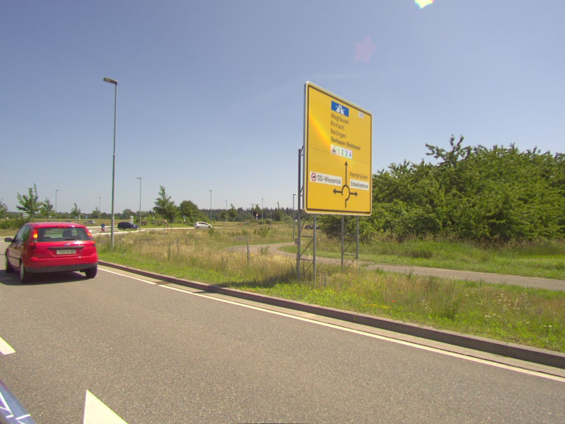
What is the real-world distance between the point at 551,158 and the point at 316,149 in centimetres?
2996

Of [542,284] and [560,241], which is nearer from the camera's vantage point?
[542,284]

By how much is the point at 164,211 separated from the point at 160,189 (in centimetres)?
274

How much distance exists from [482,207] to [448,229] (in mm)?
2913

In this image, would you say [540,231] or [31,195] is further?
[31,195]

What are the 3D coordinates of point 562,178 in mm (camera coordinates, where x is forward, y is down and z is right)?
(26388, -2405, 20549)

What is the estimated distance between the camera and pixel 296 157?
8.76 m

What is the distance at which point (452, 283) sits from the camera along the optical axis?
33.0ft

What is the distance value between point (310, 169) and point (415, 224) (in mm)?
13053

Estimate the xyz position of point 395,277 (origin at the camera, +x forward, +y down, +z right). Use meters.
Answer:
(11.02, 1.99, 3.50)

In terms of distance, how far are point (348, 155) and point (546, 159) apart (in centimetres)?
2653

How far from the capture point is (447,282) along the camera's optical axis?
398 inches

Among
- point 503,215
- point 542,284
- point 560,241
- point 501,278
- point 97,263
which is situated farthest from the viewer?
point 560,241

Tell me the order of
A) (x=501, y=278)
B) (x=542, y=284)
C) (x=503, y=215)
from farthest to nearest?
(x=503, y=215), (x=501, y=278), (x=542, y=284)

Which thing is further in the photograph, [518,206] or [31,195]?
[31,195]

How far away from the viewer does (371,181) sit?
1040cm

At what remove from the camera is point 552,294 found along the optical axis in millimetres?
8660

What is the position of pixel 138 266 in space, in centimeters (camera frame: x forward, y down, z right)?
(1178, 178, -488)

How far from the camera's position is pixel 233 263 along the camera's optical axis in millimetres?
11289

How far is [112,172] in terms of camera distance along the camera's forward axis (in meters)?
16.8

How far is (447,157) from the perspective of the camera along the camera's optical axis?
22950mm

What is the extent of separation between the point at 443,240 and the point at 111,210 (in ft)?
57.5

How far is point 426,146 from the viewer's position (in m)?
23.4
